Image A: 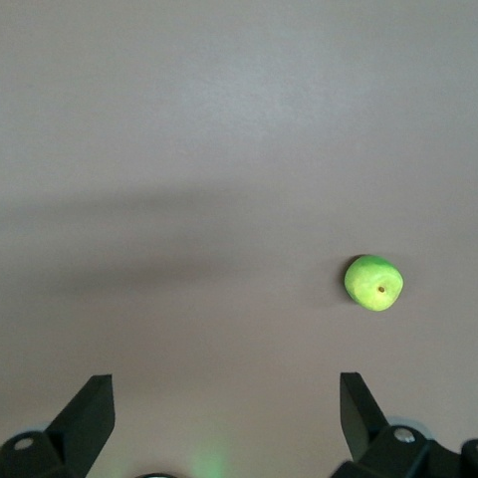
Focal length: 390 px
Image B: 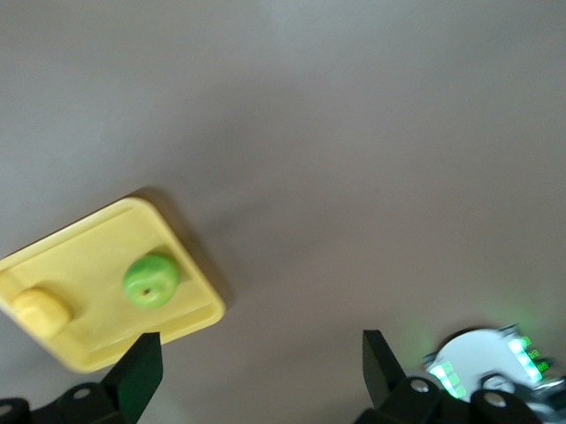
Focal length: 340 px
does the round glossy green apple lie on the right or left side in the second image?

Left

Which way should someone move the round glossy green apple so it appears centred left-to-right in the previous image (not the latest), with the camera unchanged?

Left

